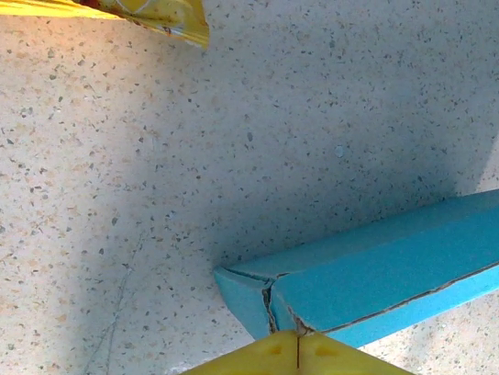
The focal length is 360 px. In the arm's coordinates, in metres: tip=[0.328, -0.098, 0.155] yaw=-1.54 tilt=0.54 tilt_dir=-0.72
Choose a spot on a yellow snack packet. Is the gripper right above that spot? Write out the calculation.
Yellow snack packet: pixel (180, 18)
Where the gripper would land: (263, 311)
Gap right in the image: about -0.019 m
Gap up in the image: about 0.128 m
Image right, in the arm's axes = (cos(yaw), sin(yaw)) = (cos(-1.54), sin(-1.54)) = (0.031, -1.000)
Image up, in the arm's axes = (-sin(yaw), cos(yaw)) = (1.000, 0.031)
Move = gap right * image right + gap up * image up = -0.019 * (0.031, -1.000) + 0.128 * (1.000, 0.031) = (0.127, 0.023) m
Target = tip + move = (0.328, -0.098) + (0.127, 0.023) = (0.455, -0.075) m
Distance to move = sqrt(0.127^2 + 0.023^2) = 0.129 m
Lined up (within 0.02 m)? 0.129 >= 0.02, so no
